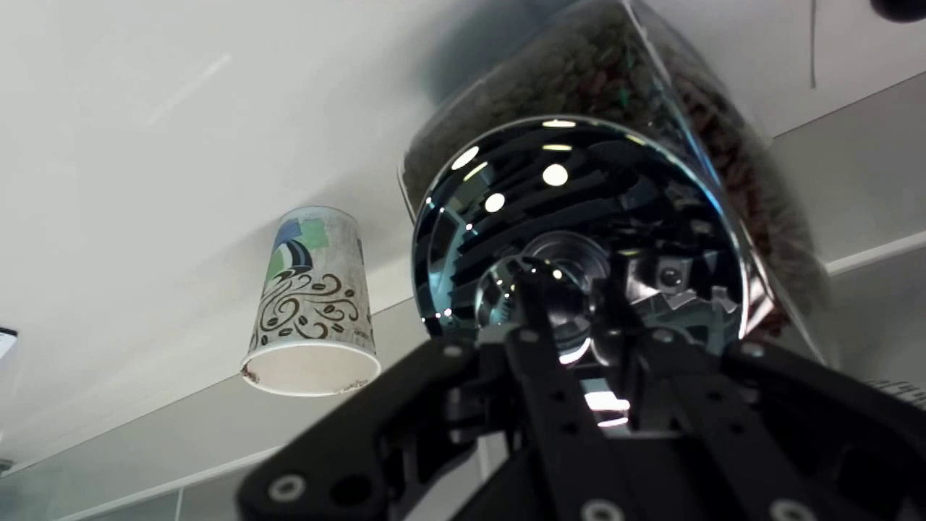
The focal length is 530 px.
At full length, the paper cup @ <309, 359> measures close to 13 cm.
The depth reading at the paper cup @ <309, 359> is 37 cm.
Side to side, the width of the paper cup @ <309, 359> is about 7 cm.
